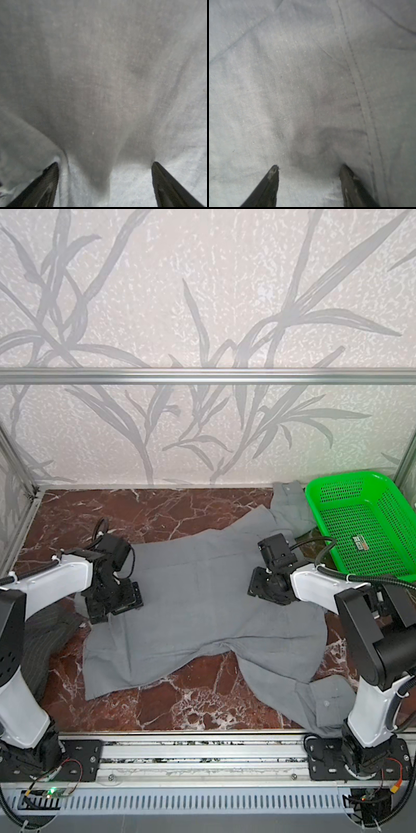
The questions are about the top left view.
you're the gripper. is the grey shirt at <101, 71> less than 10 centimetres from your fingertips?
Yes.
